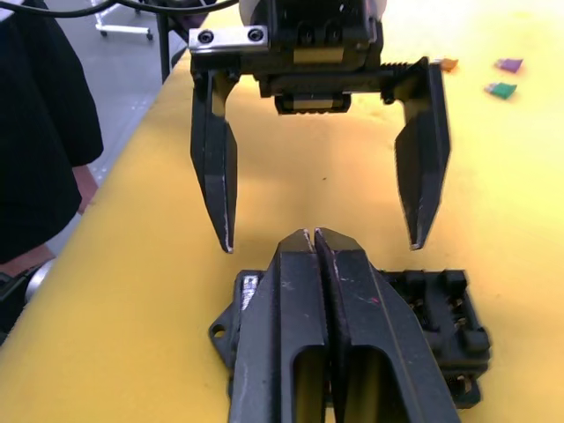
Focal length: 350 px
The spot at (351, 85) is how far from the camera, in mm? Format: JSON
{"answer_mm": 152}

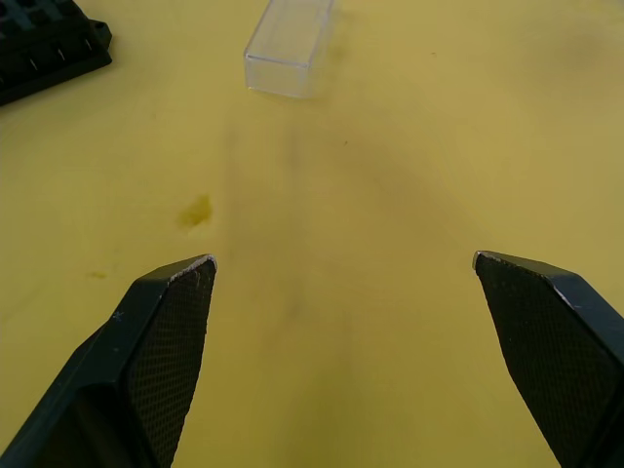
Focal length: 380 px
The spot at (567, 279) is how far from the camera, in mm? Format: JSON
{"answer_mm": 72}

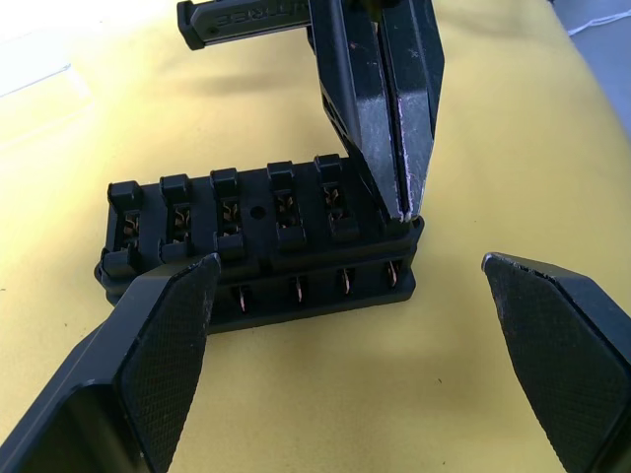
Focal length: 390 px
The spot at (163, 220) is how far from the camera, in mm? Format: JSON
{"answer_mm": 111}

